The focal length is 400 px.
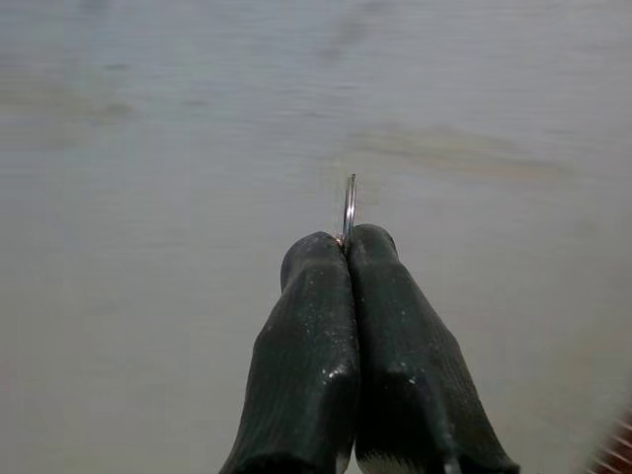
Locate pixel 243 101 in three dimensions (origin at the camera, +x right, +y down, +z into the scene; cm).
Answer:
(-4.8, -8.7, 27.3)

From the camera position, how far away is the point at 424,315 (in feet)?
0.212

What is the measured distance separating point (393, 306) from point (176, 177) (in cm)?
26.6

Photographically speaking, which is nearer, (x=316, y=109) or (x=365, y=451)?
(x=365, y=451)

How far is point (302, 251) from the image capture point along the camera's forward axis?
0.085 meters

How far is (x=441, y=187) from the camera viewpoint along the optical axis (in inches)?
11.89

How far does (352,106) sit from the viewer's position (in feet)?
0.901

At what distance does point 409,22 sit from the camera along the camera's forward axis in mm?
249

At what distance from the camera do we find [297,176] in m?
0.297

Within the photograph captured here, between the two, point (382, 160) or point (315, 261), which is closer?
point (315, 261)

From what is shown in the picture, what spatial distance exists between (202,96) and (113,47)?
0.061m

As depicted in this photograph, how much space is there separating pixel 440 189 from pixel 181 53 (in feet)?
0.669

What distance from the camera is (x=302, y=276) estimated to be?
0.235ft

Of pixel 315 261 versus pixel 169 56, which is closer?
pixel 315 261

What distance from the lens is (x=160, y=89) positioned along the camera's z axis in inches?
10.59

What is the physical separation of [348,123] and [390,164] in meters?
0.044

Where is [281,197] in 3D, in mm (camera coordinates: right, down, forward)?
(-25, -24, 304)
